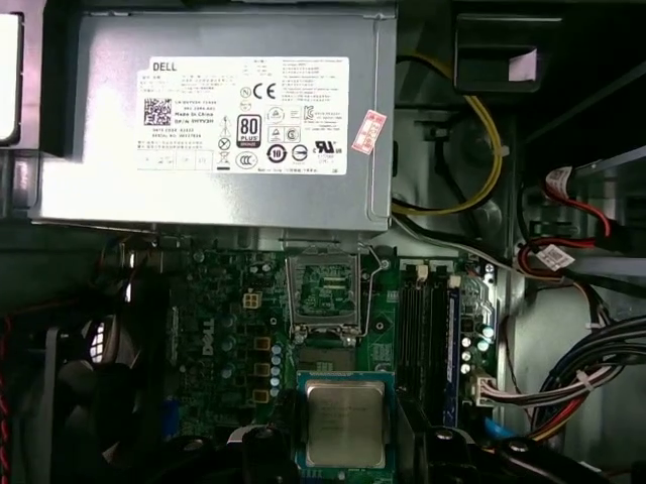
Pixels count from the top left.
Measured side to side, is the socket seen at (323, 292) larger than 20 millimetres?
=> yes
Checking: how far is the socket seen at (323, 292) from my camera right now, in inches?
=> Roughly 11.1 inches.
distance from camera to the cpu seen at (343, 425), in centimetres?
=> I'd estimate 15.1 centimetres.
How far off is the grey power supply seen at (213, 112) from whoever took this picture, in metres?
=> The grey power supply seen at (213, 112) sits about 0.143 metres away.
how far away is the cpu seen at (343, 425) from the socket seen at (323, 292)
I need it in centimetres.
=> Close to 13.5 centimetres.
